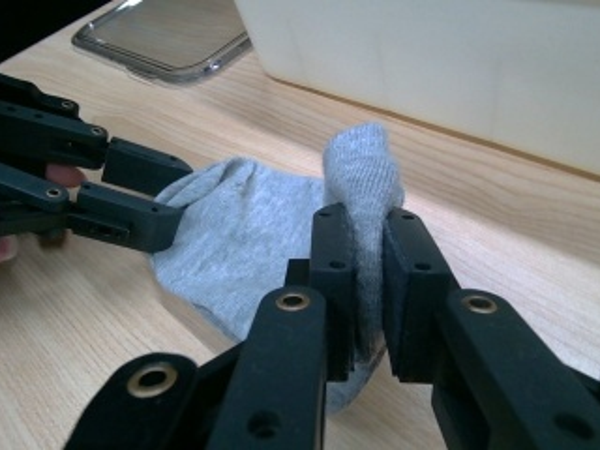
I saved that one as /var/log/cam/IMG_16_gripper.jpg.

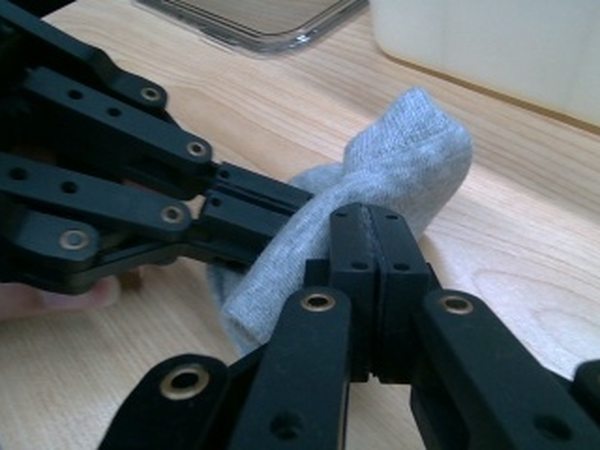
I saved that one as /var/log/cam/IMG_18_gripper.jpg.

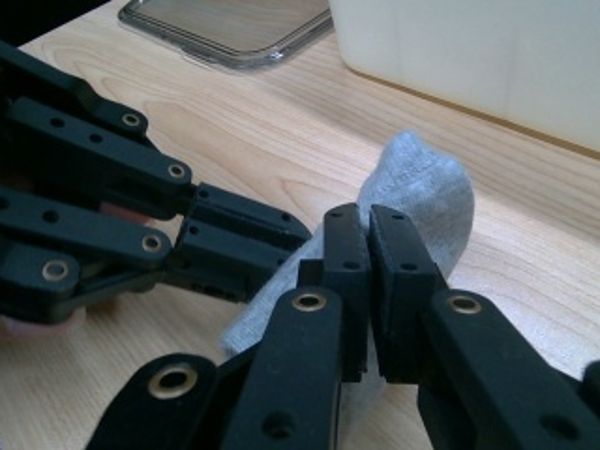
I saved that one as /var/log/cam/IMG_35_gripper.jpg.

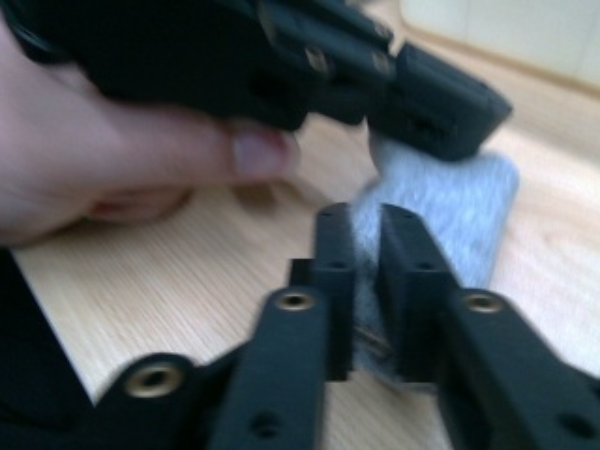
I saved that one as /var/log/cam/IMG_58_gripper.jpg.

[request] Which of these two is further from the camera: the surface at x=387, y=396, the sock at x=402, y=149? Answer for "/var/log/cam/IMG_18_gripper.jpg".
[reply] Farther: the surface at x=387, y=396
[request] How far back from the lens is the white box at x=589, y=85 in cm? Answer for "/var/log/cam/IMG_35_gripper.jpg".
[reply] Approximately 14.0 centimeters.
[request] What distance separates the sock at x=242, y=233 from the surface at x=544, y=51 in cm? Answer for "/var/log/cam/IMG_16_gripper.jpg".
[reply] Looks like 13.6 centimeters.
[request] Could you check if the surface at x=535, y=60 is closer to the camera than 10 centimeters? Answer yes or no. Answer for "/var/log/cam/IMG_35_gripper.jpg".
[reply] no
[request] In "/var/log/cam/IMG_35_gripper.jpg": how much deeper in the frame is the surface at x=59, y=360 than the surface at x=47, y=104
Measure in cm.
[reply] 3.0 centimeters farther.
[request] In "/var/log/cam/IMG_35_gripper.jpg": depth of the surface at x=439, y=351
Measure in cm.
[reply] About 6.2 centimeters.
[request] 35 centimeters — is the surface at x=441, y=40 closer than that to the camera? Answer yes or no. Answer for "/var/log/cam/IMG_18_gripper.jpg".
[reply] yes
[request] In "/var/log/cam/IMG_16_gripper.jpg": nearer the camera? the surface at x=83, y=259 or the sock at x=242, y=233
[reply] The sock at x=242, y=233 is nearer.
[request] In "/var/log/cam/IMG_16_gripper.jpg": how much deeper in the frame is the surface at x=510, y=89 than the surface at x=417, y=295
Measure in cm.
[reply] The surface at x=510, y=89 sits 8.2 centimeters further back.
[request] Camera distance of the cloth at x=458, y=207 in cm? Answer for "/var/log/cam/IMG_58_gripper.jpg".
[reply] I'd say 10.0 centimeters.
